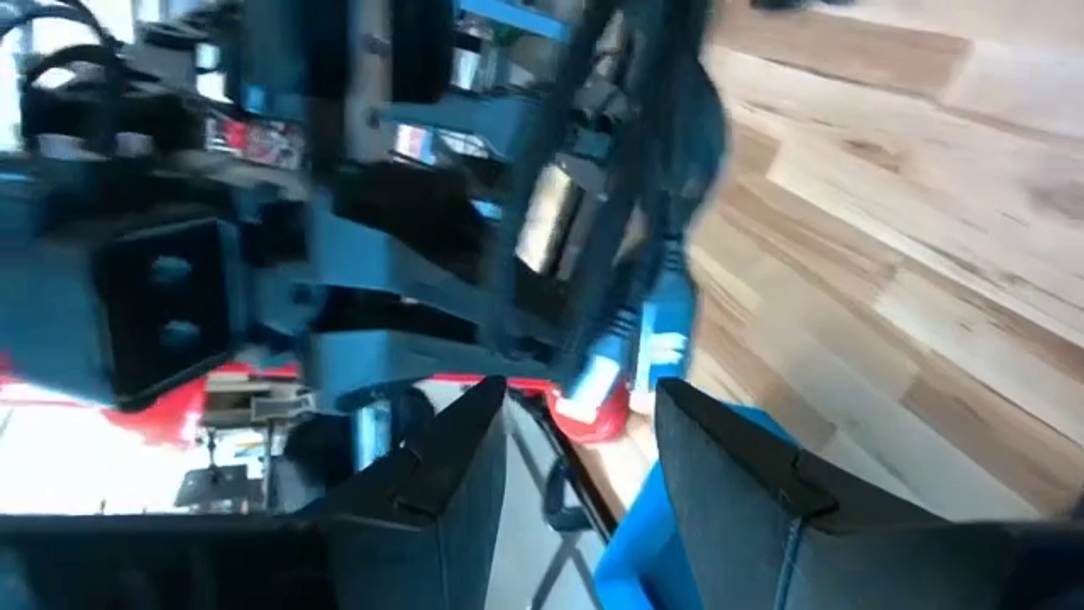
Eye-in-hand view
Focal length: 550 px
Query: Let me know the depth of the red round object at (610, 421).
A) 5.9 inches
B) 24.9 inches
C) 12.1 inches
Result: B)
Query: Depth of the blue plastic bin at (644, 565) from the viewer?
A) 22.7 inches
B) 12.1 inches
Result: A)
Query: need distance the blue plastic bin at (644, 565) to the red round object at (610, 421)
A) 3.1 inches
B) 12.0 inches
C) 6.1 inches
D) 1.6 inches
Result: C)
